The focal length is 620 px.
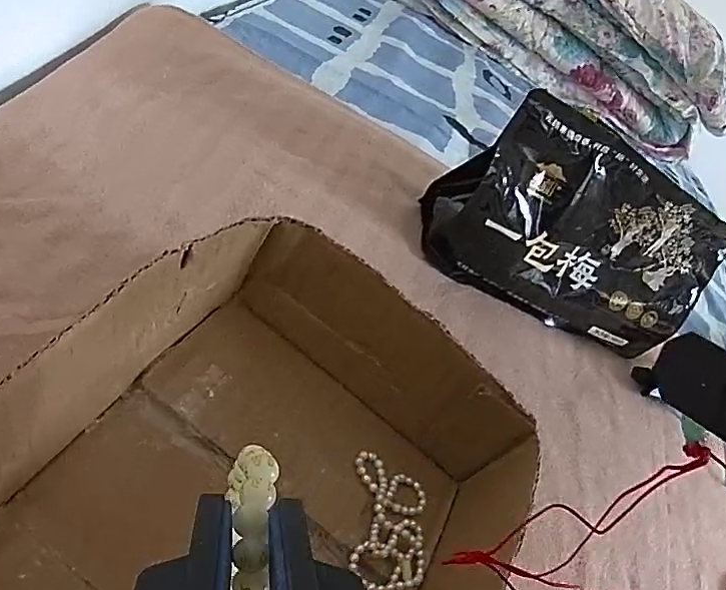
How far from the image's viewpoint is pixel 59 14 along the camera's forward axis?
1.197ft

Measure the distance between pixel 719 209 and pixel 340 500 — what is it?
5.678 ft

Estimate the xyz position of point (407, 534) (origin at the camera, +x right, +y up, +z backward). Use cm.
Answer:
(2.2, -10.5, -26.0)

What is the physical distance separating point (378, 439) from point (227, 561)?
210mm

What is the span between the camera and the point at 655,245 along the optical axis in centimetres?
44.3

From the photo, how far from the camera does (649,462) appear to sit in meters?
0.431

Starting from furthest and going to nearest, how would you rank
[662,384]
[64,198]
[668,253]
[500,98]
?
[500,98], [668,253], [64,198], [662,384]

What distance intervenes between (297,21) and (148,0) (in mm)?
276

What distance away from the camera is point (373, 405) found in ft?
1.010

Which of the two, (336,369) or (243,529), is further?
(336,369)

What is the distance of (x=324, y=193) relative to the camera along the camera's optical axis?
434mm

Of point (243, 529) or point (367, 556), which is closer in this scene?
point (243, 529)

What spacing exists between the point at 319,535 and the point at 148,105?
0.313m

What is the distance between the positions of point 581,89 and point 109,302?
1.074m

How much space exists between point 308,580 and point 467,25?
3.599 feet

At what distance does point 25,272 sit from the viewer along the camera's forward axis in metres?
0.262

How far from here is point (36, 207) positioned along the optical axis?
0.292 metres

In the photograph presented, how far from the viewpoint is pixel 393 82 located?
2.286 ft

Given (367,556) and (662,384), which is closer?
(662,384)

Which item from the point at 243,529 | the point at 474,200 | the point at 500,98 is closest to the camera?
the point at 243,529

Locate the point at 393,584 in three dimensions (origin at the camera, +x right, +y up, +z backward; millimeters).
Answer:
(17, -123, -245)

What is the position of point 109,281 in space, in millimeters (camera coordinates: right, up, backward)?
(-124, 8, -286)

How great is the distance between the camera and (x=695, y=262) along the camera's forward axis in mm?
459
